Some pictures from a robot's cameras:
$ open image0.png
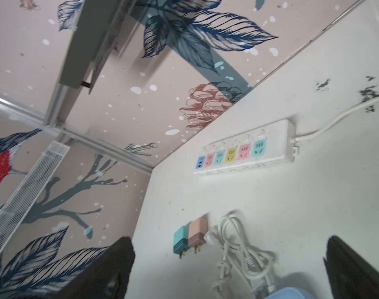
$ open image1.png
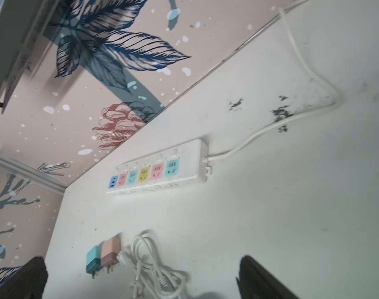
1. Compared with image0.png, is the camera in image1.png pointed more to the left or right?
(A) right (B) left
A
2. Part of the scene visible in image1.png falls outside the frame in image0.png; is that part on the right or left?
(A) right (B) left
A
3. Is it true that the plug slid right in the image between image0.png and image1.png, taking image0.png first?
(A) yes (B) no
B
